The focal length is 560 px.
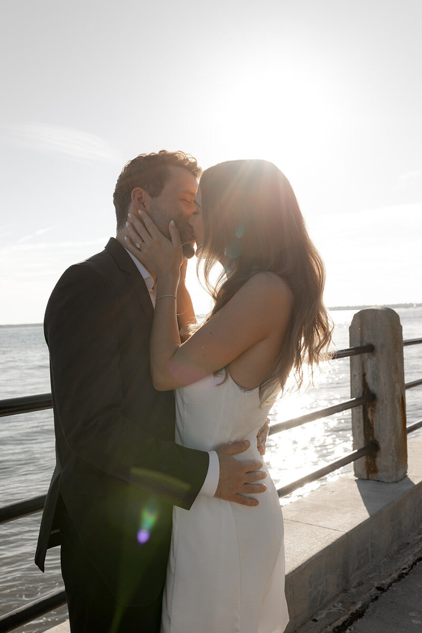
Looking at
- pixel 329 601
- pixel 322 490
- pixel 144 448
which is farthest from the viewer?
pixel 322 490

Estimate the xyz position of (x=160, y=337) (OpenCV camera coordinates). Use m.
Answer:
(-0.17, 0.07, 1.90)

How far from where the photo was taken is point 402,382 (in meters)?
4.36

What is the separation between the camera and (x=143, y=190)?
88.7 inches

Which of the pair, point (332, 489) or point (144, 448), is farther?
point (332, 489)

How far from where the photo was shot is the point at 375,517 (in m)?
3.68

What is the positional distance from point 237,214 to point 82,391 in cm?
84

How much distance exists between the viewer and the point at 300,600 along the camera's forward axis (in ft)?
9.82

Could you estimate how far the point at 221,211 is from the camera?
6.68 ft

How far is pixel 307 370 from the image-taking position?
2.14 m

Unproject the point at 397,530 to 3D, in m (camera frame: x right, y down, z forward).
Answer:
(1.33, 1.52, 3.99)

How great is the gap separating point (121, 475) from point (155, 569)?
0.41 meters

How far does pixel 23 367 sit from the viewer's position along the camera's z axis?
36594mm

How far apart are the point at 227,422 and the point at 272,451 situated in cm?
1135

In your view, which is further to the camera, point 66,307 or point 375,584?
point 375,584

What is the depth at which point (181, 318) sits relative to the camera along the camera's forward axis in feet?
7.90

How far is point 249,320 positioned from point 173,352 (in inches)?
10.8

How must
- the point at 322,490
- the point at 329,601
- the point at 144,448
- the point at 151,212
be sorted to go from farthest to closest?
the point at 322,490
the point at 329,601
the point at 151,212
the point at 144,448

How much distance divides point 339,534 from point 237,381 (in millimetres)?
1898

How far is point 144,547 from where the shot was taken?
181cm

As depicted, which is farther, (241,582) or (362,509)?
(362,509)

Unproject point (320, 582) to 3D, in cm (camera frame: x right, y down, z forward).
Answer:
(61, 149, 316)

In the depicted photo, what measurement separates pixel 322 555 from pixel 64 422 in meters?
2.10
